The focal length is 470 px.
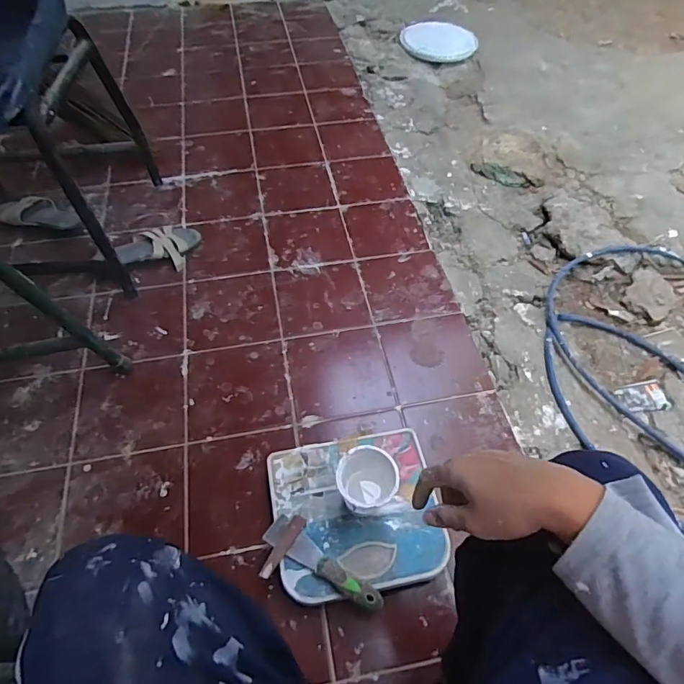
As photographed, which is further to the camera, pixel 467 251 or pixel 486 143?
pixel 486 143

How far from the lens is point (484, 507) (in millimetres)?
368

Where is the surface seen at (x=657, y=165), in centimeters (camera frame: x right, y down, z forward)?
(98.4, -55.0, 148.0)

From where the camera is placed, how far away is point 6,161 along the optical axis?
50.78 inches

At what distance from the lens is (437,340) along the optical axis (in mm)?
1012

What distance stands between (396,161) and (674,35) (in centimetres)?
176.8

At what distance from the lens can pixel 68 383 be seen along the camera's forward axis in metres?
0.956

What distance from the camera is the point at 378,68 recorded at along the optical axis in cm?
181.5

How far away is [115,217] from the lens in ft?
4.102

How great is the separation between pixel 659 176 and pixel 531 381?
3.106 ft

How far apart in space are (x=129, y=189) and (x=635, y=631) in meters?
1.433

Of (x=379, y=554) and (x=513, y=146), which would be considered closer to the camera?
(x=379, y=554)

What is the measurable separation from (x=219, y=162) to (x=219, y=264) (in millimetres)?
434

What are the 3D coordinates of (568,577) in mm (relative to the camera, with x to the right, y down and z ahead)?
(161, 168, 337)

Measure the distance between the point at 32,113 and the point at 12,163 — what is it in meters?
0.720

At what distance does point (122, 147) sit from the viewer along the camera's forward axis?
121.6cm

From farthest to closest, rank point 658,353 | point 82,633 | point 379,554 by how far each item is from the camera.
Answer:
point 658,353, point 379,554, point 82,633

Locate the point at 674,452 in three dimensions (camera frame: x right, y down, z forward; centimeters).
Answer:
(64.5, 21.4, 91.9)

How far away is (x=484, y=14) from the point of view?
218.9 cm

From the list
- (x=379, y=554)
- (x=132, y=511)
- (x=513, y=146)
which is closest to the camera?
(x=379, y=554)

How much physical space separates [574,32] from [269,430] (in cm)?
240.2

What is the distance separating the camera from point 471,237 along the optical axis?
124.6 cm

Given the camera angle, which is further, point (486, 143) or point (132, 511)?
point (486, 143)
